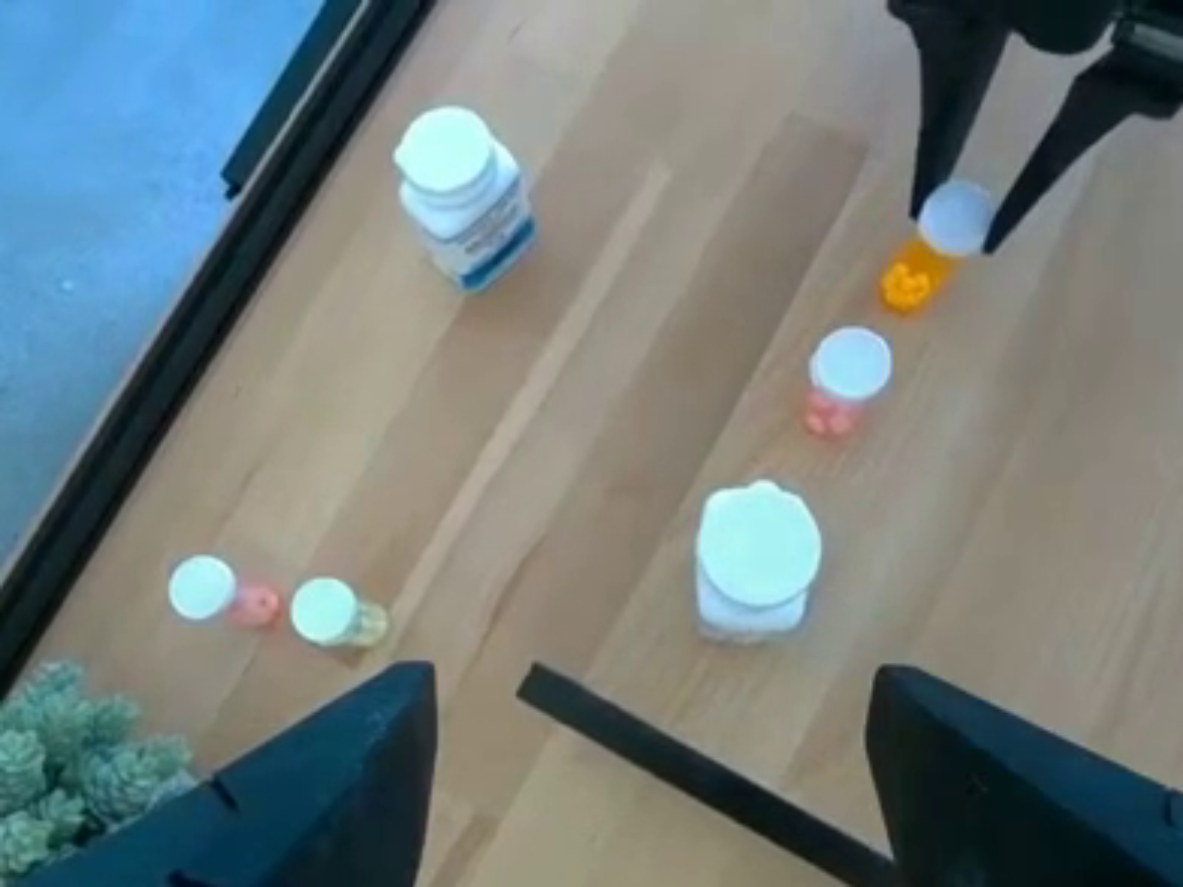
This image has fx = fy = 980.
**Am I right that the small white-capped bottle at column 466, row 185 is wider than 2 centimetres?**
yes

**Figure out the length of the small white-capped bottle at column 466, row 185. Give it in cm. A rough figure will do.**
approx. 8 centimetres

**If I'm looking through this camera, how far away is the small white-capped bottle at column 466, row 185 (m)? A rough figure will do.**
approx. 0.41 metres

